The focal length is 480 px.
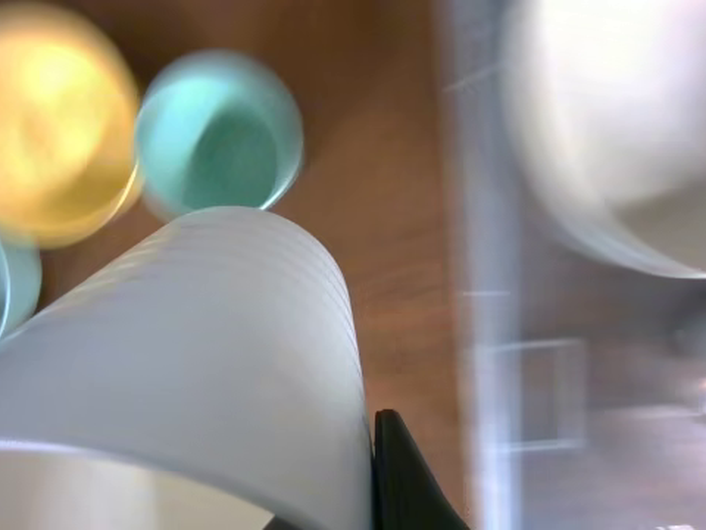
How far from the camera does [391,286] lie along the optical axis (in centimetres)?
31.7

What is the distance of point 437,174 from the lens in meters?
0.307

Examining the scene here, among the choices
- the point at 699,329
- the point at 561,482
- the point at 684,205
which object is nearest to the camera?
the point at 684,205

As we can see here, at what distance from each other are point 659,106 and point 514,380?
192mm

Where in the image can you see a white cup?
(193, 367)

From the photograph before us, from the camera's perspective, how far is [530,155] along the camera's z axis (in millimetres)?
301

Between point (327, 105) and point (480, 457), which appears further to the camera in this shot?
point (480, 457)

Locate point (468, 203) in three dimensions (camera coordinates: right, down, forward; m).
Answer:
(0.075, -0.040, 0.308)

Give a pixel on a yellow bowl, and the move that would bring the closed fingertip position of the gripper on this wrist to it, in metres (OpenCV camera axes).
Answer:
(31, 125), offset (-0.211, -0.124, 0.221)

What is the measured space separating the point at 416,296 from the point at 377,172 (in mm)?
85

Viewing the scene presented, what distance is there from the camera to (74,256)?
329 millimetres

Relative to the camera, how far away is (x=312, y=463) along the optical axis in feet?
0.223

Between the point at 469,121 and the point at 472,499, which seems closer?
the point at 469,121

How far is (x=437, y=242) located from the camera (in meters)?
0.312

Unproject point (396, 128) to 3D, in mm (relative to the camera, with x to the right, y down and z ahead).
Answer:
(28, -87, 305)

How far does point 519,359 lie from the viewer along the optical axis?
0.318 metres

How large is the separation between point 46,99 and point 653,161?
381 millimetres

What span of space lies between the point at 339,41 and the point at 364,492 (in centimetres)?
29.0

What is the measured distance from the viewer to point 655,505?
0.325 meters
